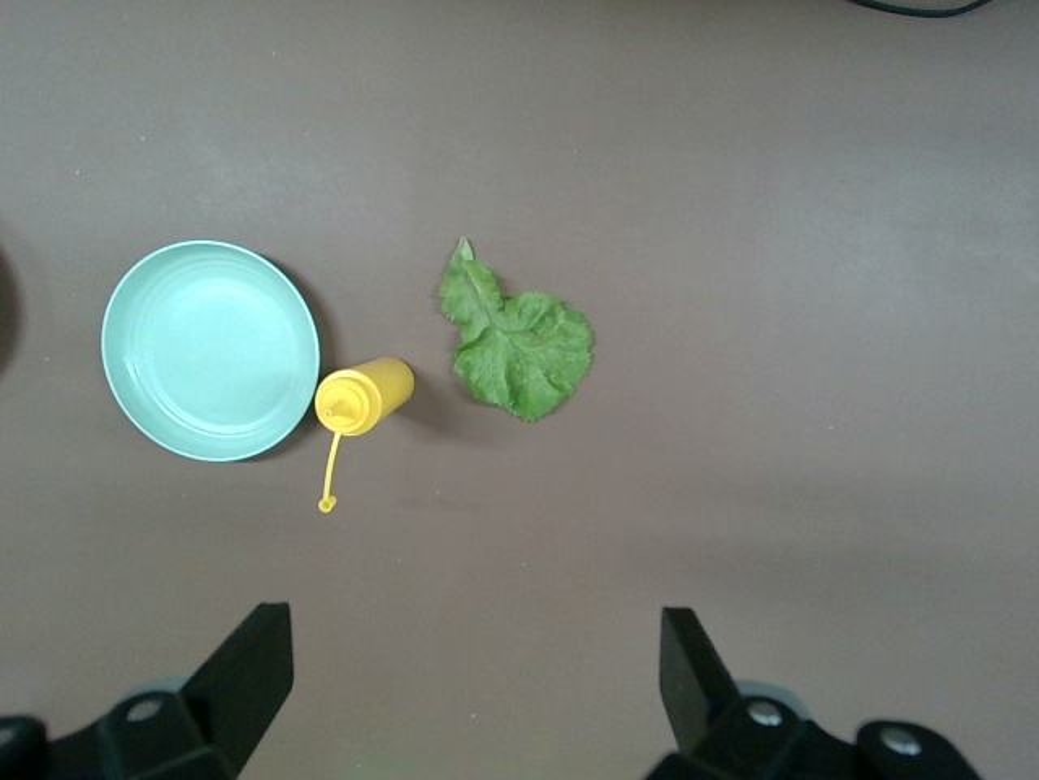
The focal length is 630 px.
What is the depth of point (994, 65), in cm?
52.6
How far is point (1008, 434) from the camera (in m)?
0.57
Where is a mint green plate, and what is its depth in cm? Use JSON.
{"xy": [211, 356], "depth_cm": 57.9}
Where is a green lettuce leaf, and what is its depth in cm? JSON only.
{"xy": [525, 350], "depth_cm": 56.4}
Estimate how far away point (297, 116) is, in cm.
55.0
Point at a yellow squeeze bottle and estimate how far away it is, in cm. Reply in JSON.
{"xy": [354, 397], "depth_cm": 43.3}
